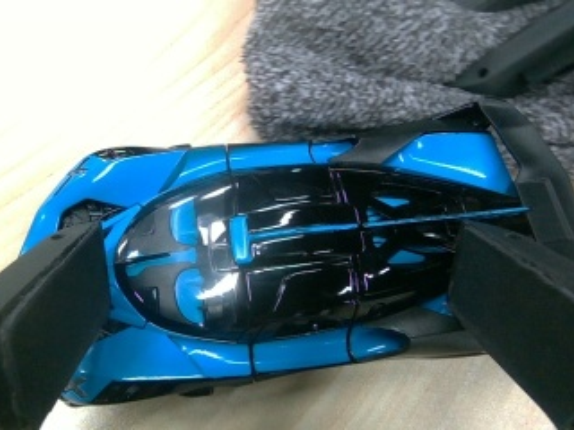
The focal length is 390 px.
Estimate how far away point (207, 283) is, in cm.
9.6
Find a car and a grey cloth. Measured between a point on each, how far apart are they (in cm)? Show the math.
Car: pixel (280, 246), depth ≈ 9.3 cm
Grey cloth: pixel (352, 60), depth ≈ 12.5 cm
Gap across the image ≈ 6.3 cm
Depth gap = 12.5 - 9.3 = 3.2 cm
Distance = sqrt(gap across the image^2 + depth gap^2) = sqrt(6.3^2 + 3.2^2) = 7.1 cm
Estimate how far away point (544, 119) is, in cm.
13.1
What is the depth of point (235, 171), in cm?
10.9
